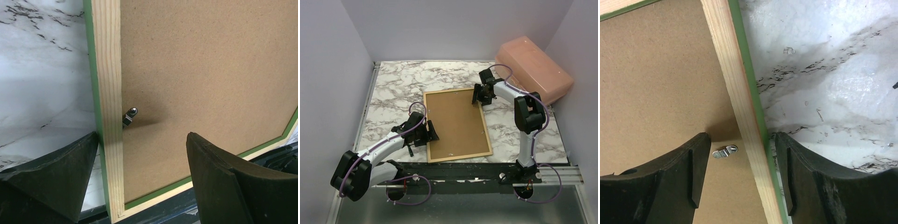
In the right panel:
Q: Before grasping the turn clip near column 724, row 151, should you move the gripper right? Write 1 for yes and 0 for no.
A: 0
